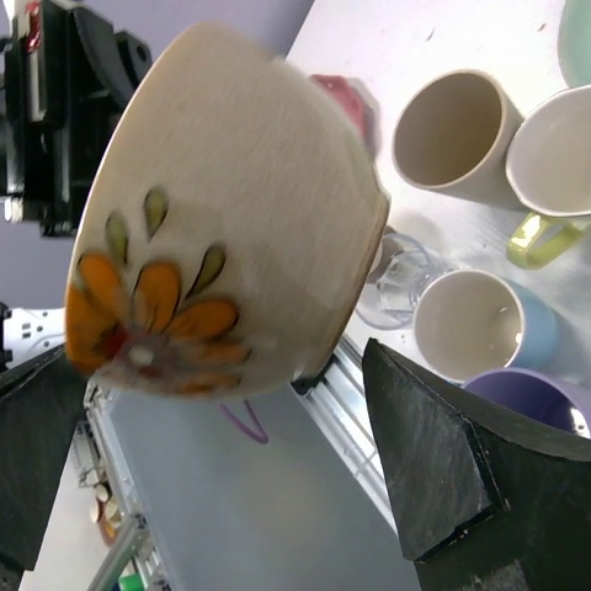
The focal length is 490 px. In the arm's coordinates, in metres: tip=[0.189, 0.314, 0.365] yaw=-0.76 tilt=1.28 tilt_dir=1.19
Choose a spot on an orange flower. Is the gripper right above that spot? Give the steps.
Orange flower: at (159, 314)
Spot straight below the gripper: (530, 377)
Gap right in the image ≈ 0.022 m (measured in the arm's xy plane; from this camera angle, the point appears left of the landing spot)
Gap up in the image ≈ 0.006 m
Image right, in the arm's axes = (cos(yaw), sin(yaw)) = (cos(-0.76), sin(-0.76)) = (0.725, -0.689)
Image up, in the arm's axes = (-sin(yaw), cos(yaw)) = (0.689, 0.725)
Move = gap right * image right + gap up * image up = 0.022 * (0.725, -0.689) + 0.006 * (0.689, 0.725) = (0.020, -0.011) m
Goal = tip + move = (0.189, 0.314) + (0.020, -0.011) = (0.209, 0.303) m
Distance to move = sqrt(0.020^2 + (-0.011)^2) = 0.023 m
Lined up (within 0.02 m)? 0.023 >= 0.02, so no
